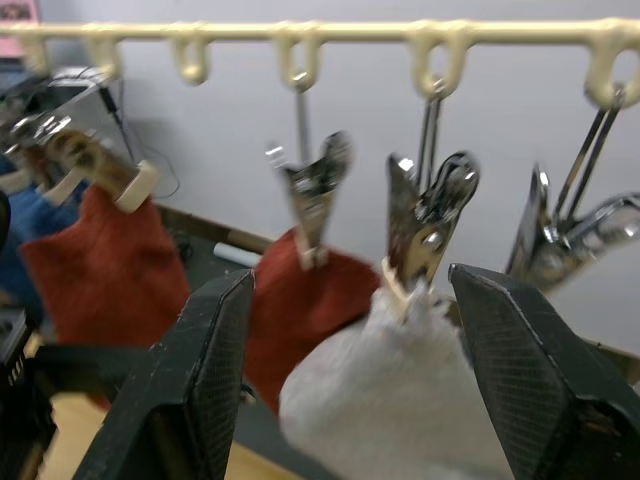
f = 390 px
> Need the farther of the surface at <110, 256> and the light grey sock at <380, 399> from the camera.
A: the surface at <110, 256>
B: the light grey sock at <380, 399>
A
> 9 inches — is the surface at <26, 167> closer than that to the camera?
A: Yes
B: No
A
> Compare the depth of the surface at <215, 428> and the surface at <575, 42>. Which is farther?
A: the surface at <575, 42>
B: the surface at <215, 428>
A
